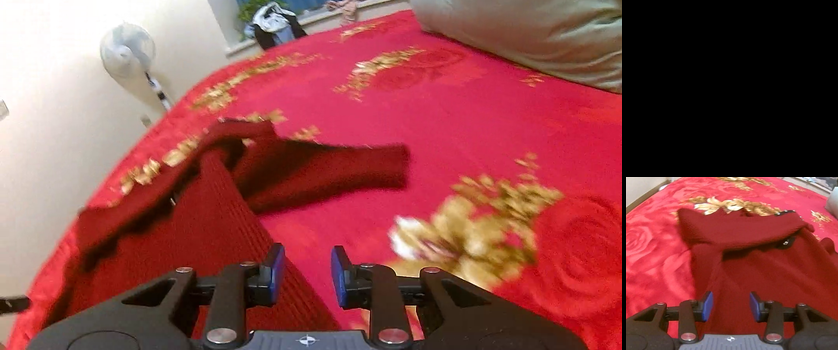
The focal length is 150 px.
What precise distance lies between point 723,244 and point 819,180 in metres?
2.218

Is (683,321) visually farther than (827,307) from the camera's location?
No

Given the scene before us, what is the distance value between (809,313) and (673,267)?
284 millimetres

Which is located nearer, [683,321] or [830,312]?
[683,321]

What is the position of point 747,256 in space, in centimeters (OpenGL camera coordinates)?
(3.6, 1.6, -34.6)

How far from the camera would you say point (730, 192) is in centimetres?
68.7

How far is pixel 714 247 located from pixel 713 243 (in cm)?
1.2

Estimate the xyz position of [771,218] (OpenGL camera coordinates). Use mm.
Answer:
(123, 140, -431)

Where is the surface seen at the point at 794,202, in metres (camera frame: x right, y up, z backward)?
(0.401, 0.391, -0.816)

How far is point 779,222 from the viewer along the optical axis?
0.417m

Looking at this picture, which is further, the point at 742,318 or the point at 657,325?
the point at 742,318

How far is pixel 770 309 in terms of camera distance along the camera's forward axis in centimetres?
9.3

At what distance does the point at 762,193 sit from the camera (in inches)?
30.64

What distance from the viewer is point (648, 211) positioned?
447 millimetres

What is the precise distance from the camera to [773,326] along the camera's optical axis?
0.229 feet

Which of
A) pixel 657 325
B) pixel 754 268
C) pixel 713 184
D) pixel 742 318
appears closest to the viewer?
pixel 657 325

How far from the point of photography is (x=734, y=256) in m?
0.342

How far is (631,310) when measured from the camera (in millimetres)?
209

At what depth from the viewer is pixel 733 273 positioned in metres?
0.308

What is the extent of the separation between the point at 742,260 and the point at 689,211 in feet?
0.682

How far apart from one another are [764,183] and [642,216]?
91.5 cm

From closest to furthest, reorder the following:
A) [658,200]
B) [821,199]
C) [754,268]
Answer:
[754,268] < [658,200] < [821,199]

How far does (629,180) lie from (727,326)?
1.688 m
